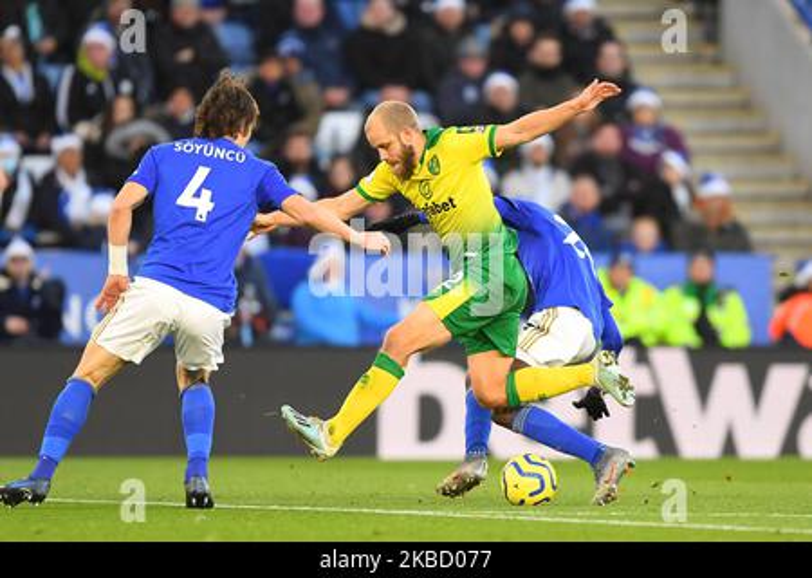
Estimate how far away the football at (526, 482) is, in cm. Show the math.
Edges: (501, 479), (557, 479)
Actual size: about 28.7 cm
Apparent size = 557 - 501 = 56 px
Focal length: about 2190 px
Distance from the camera = focal length * actual size / apparent size = 2190 * 28.7 / 56 = 1122.4 cm
